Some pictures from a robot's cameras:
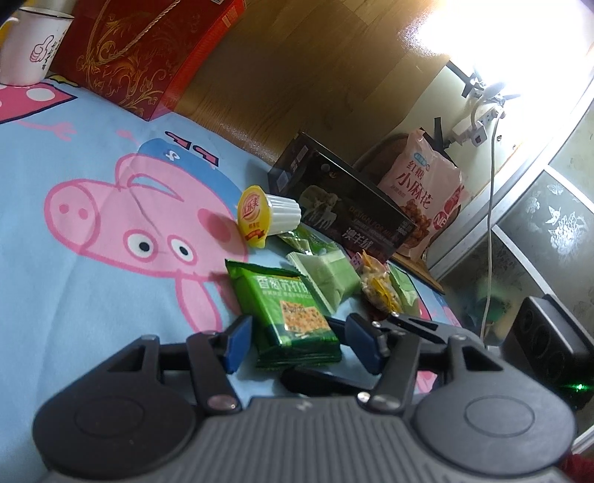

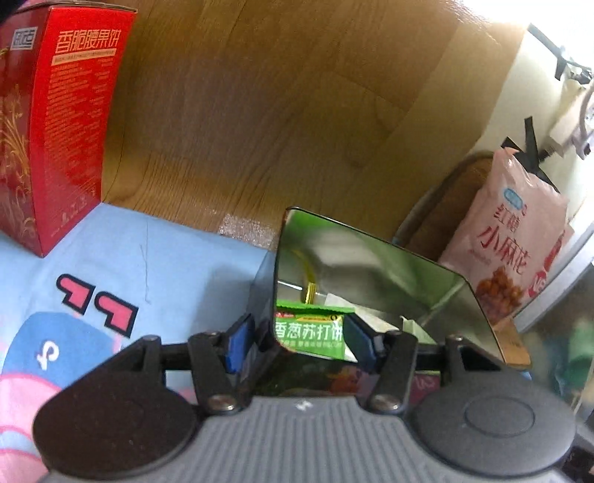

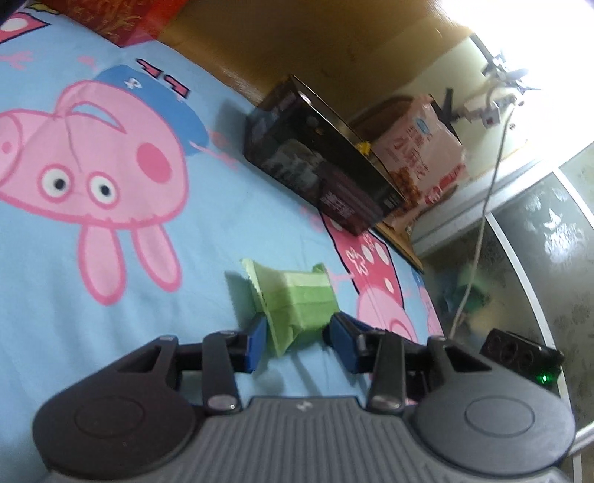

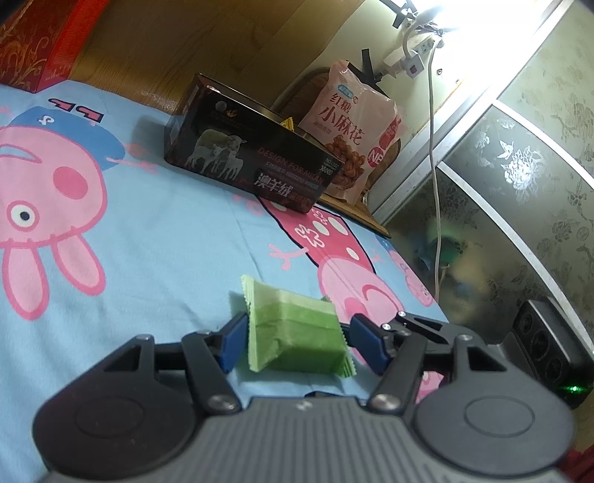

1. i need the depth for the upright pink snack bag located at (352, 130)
46.0 cm
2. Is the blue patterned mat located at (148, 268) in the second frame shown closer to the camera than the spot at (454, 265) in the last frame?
yes
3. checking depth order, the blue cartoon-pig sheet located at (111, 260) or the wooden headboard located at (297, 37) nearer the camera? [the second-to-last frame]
the blue cartoon-pig sheet
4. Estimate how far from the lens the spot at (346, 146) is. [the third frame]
26.1 cm
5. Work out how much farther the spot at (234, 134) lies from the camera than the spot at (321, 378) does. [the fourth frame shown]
7.5 cm
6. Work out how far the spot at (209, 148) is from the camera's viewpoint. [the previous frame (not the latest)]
21.8 cm
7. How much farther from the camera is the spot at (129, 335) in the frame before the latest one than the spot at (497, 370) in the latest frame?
3.8 cm
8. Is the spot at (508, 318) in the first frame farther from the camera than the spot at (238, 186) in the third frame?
yes
